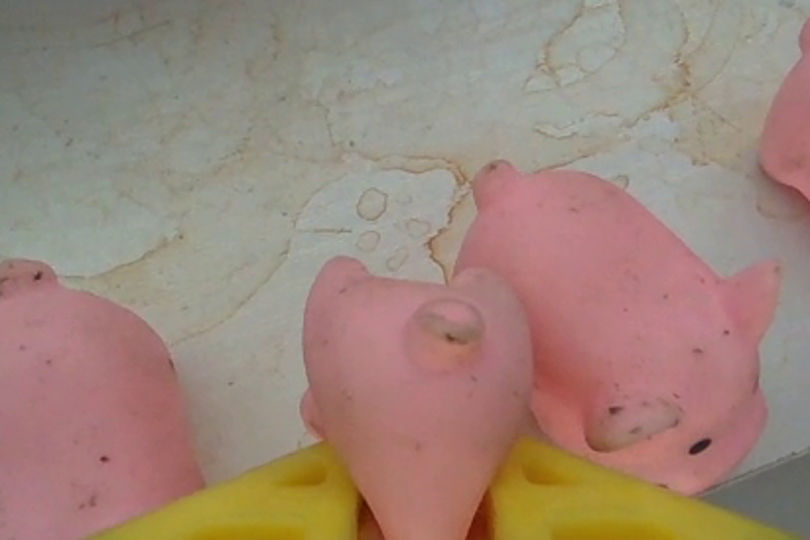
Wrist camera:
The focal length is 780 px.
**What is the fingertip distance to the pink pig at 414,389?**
about 0.023 m

